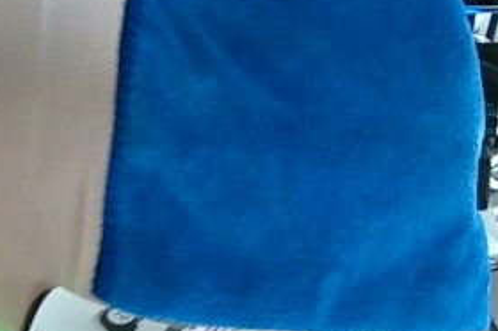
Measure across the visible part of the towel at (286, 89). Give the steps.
True span ≈ 12.6 cm
Endpoints: (119, 89), (481, 90)
Span in the image = √((481 - 119)² + (90 - 89)²) = 362 px
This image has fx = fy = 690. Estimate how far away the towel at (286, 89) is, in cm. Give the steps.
Distance = focal length · true span / span in the image = 690 · 12.6 / 362 = 24.0 cm
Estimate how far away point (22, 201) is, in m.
0.855
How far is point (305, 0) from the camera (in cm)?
24.4
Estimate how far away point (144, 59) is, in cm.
23.2
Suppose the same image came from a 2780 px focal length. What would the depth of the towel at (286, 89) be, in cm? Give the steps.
Distance = focal length · true span / span in the image = 2780 · 12.6 / 362 = 96.8 cm
